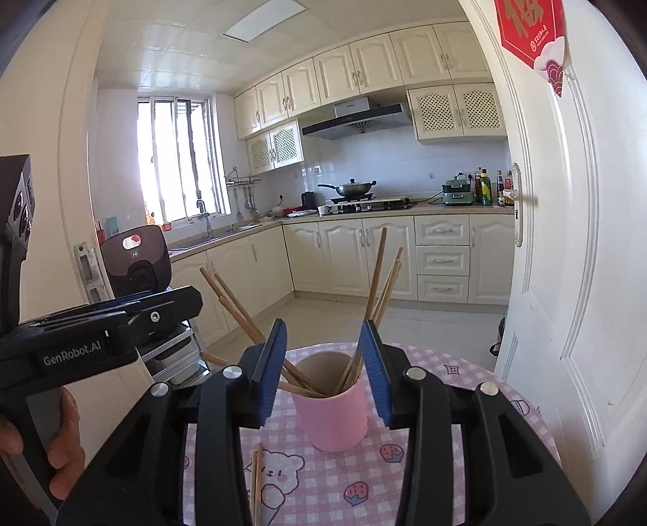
Estimate the camera's range to the spot at (466, 107).
Options: 8.57 m | 4.65 m | 1.37 m | 2.52 m
-> 1.37 m
Is the separation between the spot at (371, 370) and the camera under 0.04 m?
Options: Yes | No
-> No
What's the camera's distance to the spot at (478, 114)?
Options: 1.34 m | 0.73 m
-> 1.34 m
Identify the one closer to the camera: the spot at (410, 103) or the spot at (132, 371).
Options: the spot at (132, 371) | the spot at (410, 103)
-> the spot at (132, 371)
Find the depth of the spot at (277, 197).
Options: 6.15 m | 1.37 m | 0.64 m | 2.90 m
-> 2.90 m
Is the spot at (519, 158) less than 0.4 m out from the lens?
Options: No | Yes
-> No
Taking depth into account, what's the distance between the spot at (371, 370) and the spot at (466, 107)?
Options: 4.17 m | 17.35 m | 8.51 m | 2.05 m
-> 2.05 m
